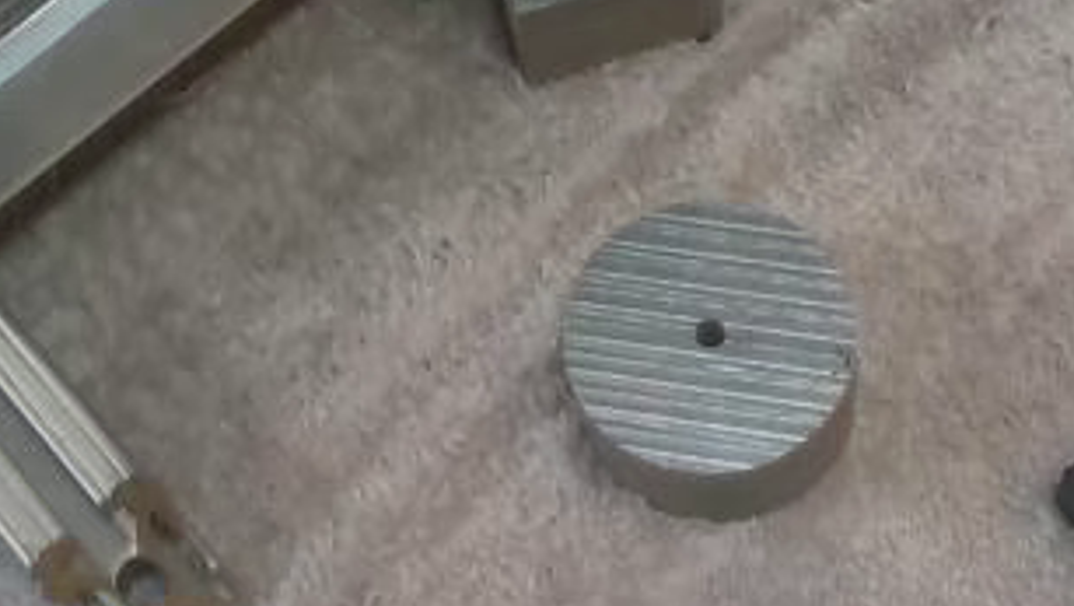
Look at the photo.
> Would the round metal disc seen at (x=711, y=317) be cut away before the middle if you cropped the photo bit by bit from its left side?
no
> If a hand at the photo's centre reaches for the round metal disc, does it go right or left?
right
